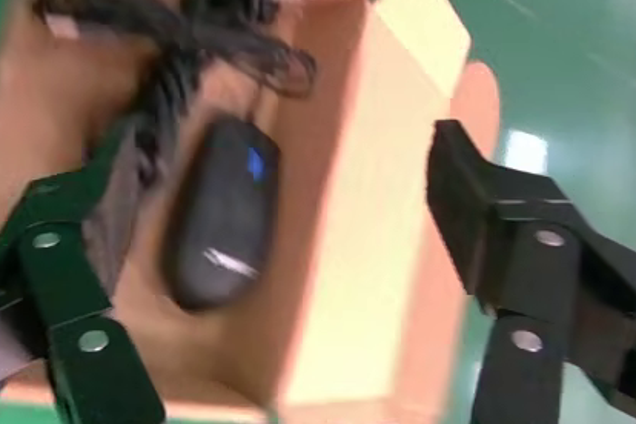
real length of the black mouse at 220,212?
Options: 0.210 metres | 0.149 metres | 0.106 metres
0.106 metres

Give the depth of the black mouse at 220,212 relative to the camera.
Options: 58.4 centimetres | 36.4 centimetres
36.4 centimetres

